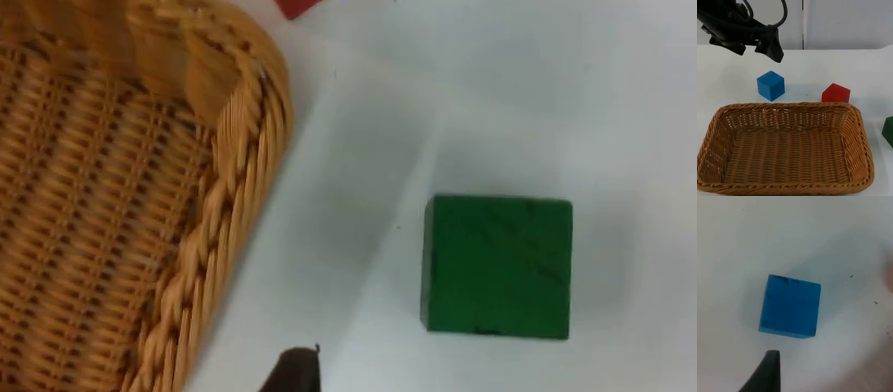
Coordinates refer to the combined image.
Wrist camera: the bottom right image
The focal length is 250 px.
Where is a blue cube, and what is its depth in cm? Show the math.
Pixel: (789, 306)
Edge pixels: (763, 302), (818, 311)
Apparent size = √((818 − 763)² + (311 − 302)²) = 56 px
Physical size ≈ 4.9 cm
Depth = focal length × physical size / apparent size = 250 × 4.9 / 56 = 21.9 cm
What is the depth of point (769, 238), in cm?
28.3
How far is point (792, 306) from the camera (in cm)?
21.6
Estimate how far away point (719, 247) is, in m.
0.272
